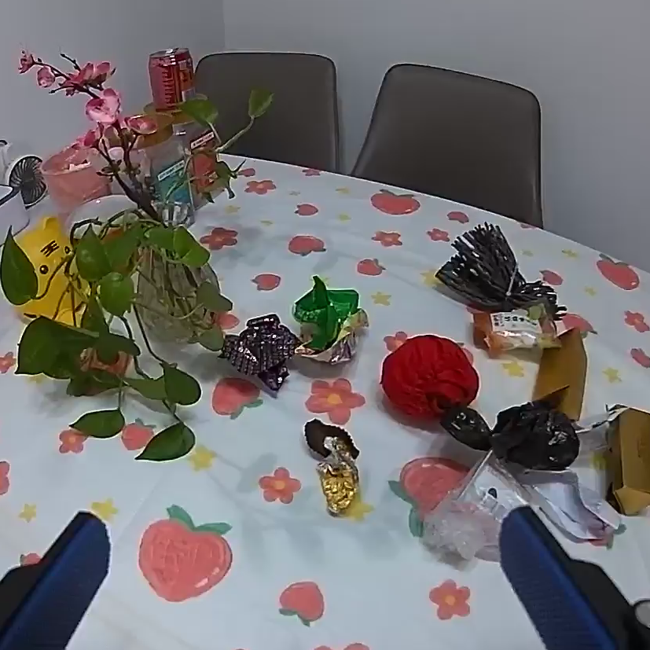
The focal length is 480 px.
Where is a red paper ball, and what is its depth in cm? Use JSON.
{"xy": [428, 373], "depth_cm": 40.5}
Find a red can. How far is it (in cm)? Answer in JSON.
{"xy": [171, 68], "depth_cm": 55.2}
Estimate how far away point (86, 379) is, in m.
0.467
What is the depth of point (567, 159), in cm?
99.0
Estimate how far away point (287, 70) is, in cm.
102.4
